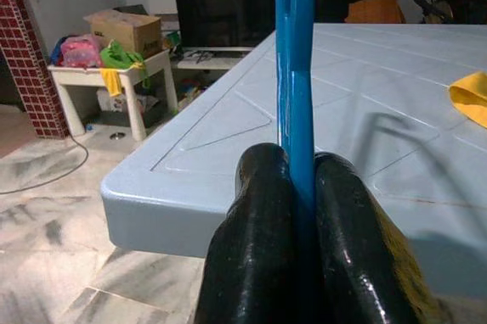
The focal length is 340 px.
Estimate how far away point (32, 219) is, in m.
1.35
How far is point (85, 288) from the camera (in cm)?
105.0
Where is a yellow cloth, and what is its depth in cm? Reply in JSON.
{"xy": [110, 75], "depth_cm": 174.2}
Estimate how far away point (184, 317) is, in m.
0.95
